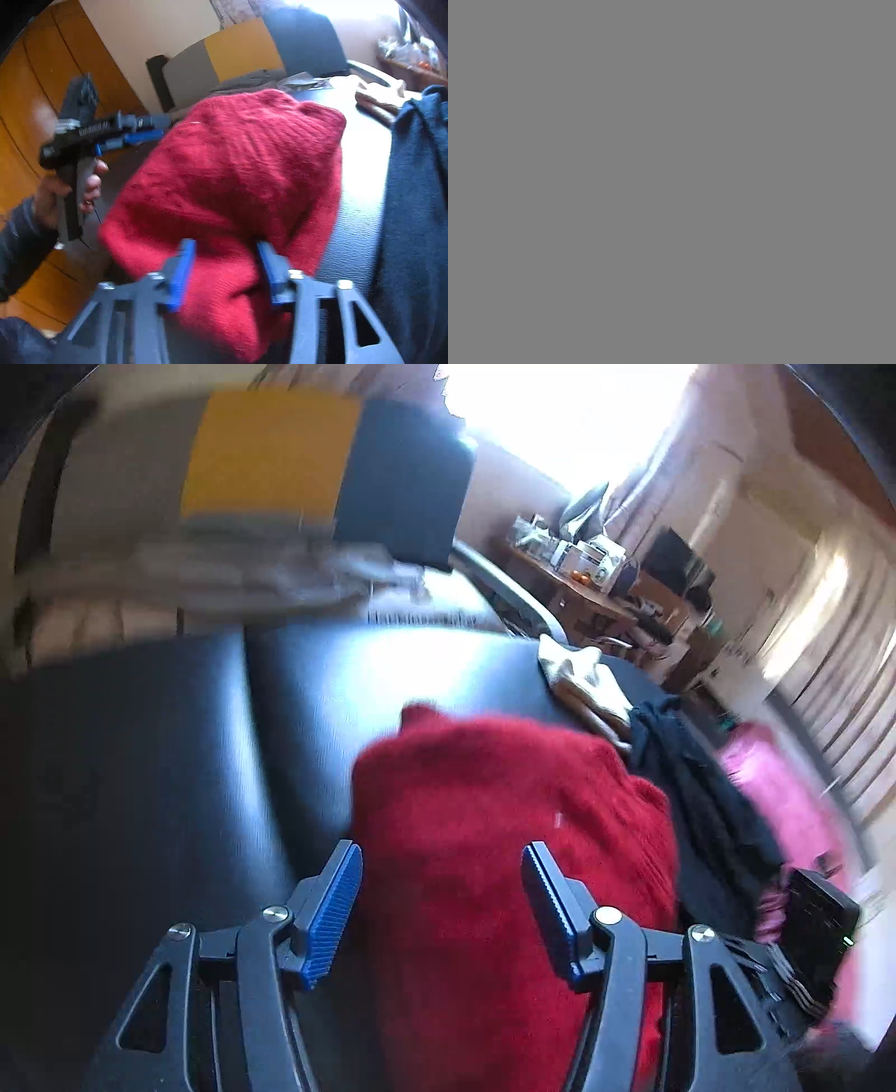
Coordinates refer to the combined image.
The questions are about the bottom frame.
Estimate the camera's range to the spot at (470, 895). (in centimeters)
14.0 cm
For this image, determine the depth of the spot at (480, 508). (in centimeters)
106.5 cm
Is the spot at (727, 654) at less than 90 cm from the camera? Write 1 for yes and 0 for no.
0
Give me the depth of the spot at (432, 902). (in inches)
5.6 in
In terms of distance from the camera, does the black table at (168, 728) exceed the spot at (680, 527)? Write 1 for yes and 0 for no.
0
